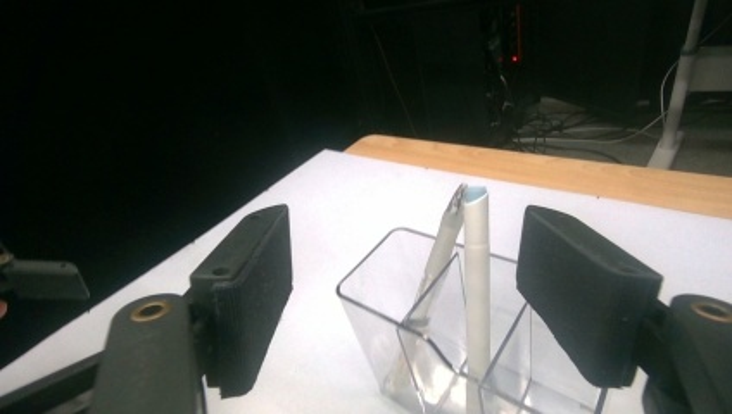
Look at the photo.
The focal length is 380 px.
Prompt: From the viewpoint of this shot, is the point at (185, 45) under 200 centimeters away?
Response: yes

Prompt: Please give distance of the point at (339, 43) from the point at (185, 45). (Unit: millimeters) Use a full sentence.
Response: In the real scene, the point at (339, 43) and the point at (185, 45) are separated by 526 millimeters, point to point.

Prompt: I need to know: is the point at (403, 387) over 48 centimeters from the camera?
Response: no

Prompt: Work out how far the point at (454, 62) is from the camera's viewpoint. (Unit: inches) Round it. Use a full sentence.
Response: The point at (454, 62) has a depth from the camera of 60 inches.

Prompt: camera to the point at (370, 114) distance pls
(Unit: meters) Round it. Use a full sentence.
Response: From the lens, the point at (370, 114) is about 1.36 meters away.

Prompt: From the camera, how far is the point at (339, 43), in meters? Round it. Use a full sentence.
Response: Measured from the camera, the point at (339, 43) is 1.24 meters away.

